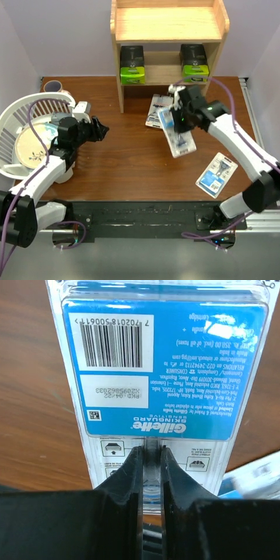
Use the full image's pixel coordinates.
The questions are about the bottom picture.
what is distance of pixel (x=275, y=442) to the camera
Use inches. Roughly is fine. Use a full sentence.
The z-distance from the camera to pixel (x=275, y=442) is 11 inches.
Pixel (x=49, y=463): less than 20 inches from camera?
Yes.
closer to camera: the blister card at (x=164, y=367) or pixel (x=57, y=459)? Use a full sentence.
Weighing the blister card at (x=164, y=367) against pixel (x=57, y=459) for camera distance, the nearer is the blister card at (x=164, y=367).
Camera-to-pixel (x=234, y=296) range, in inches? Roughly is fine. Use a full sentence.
From where the picture was taken, pixel (x=234, y=296) is about 3 inches away.
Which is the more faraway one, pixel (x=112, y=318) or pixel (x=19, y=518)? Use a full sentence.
Looking at pixel (x=112, y=318) and pixel (x=19, y=518), the one further back is pixel (x=112, y=318).
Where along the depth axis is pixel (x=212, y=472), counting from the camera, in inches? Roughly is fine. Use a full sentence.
Pixel (x=212, y=472) is at a depth of 6 inches.
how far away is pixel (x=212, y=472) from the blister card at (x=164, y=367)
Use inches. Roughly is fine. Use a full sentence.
The distance of the blister card at (x=164, y=367) from pixel (x=212, y=472) is about 3 inches.
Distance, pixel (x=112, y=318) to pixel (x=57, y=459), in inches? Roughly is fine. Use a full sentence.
Measured point to point, pixel (x=112, y=318) and pixel (x=57, y=459) are 10 inches apart.
